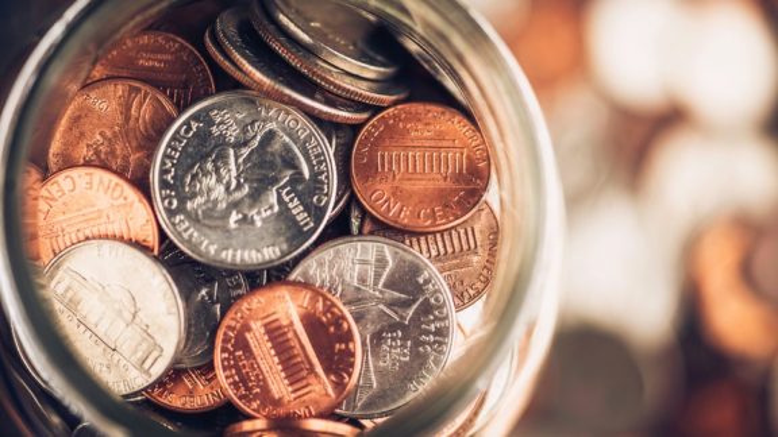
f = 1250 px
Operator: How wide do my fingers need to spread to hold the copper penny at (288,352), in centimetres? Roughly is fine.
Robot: 2 centimetres
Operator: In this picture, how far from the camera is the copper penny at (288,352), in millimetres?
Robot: 163 millimetres
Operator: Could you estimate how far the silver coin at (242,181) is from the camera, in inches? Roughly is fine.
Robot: 6 inches
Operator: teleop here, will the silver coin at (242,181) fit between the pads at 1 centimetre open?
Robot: nope
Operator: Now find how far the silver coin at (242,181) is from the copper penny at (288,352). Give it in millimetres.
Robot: 23 millimetres
